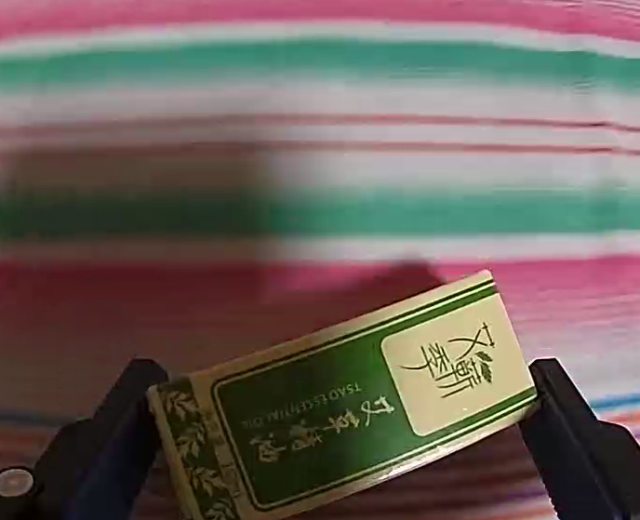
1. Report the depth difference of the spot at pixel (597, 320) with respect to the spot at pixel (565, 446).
4.9 centimetres
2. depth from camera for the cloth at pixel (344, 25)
15.3 centimetres
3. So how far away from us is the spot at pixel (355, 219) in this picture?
14.2 centimetres
